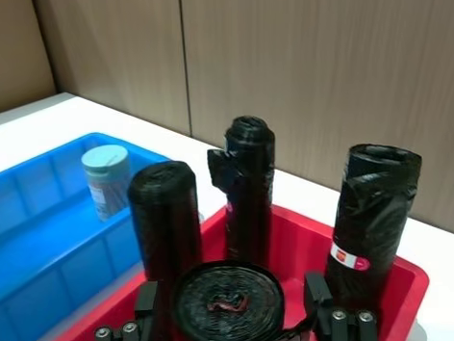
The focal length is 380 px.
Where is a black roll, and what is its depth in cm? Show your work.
Location: (382, 174)
Edges: (335, 220), (401, 233)
Apparent size = √((401 - 335)² + (233 - 220)²) = 67 px
Real size ≈ 4.3 cm
Distance = focal length × real size / apparent size = 380 × 4.3 / 67 = 24.4 cm
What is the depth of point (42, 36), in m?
0.771
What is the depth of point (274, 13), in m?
0.443
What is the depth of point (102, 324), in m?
0.255
